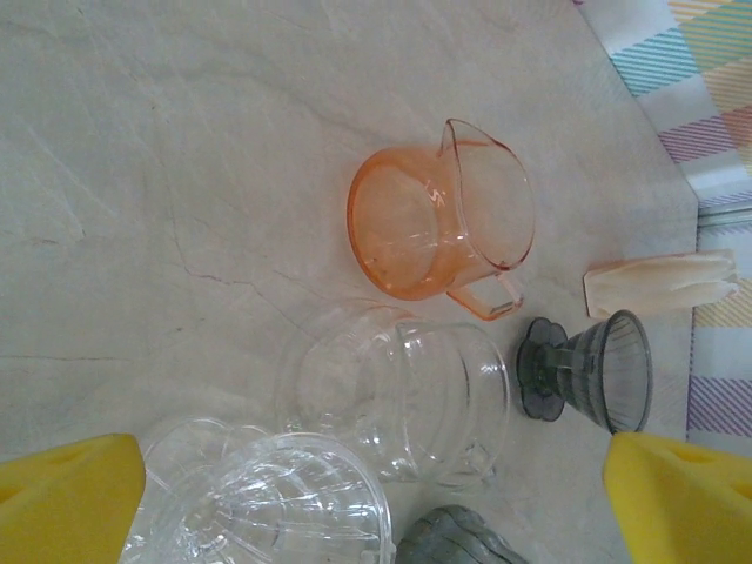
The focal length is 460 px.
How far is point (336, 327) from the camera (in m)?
0.29
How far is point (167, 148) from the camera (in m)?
0.23
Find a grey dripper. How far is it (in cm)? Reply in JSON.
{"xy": [588, 374], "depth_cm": 34.9}
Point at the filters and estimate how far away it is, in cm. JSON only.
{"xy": [664, 282], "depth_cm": 47.0}
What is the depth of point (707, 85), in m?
0.60
